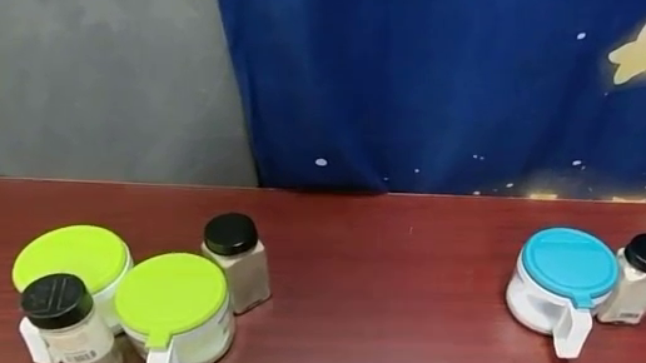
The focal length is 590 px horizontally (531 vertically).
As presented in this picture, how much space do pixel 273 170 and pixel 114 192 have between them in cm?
18.4

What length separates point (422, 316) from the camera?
1.787 ft

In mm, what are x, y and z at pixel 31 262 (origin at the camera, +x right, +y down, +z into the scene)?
(-229, 73, 494)

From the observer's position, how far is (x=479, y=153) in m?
0.617

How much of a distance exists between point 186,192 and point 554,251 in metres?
0.403

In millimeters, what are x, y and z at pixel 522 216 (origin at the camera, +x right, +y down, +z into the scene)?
(224, 44, 641)

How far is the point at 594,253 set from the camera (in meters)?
0.497

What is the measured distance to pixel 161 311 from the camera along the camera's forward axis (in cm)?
45.8

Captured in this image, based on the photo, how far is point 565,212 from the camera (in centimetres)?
64.6

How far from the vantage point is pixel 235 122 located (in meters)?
0.600

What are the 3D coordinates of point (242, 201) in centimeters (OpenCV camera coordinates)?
(-8.7, 2.5, 66.8)

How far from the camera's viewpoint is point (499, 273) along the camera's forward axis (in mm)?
576

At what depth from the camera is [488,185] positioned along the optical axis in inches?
25.71

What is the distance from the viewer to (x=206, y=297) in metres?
0.466
